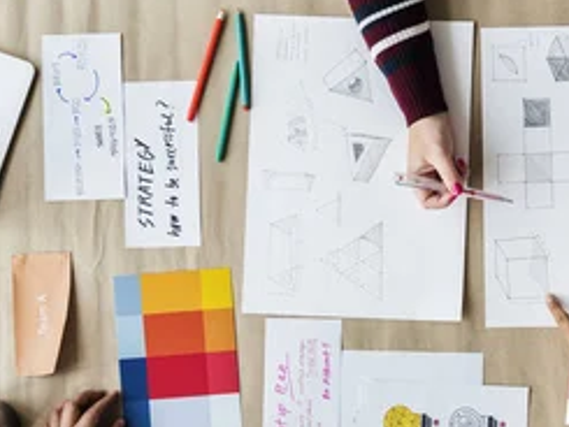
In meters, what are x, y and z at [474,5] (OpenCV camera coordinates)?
(0.23, -0.25, 1.23)

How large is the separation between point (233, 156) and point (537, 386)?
45 cm

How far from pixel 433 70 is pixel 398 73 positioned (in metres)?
0.04

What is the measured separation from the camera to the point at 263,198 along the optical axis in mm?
1241

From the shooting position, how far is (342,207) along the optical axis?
122 centimetres

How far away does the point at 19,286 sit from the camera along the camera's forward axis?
128 cm

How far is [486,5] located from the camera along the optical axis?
1.23 m

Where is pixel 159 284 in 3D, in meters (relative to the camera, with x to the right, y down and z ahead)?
(-0.15, 0.08, 1.25)

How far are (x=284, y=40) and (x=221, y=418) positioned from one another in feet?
1.49

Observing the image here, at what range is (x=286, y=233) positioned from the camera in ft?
4.03

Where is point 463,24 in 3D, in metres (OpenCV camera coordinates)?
(0.21, -0.23, 1.23)

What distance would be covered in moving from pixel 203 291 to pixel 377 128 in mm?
281

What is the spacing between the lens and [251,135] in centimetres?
125

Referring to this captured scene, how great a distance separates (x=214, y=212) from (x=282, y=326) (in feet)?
0.52

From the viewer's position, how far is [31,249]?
129cm

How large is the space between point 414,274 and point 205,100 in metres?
0.33

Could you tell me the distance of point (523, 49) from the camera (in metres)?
1.22

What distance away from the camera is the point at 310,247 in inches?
48.0
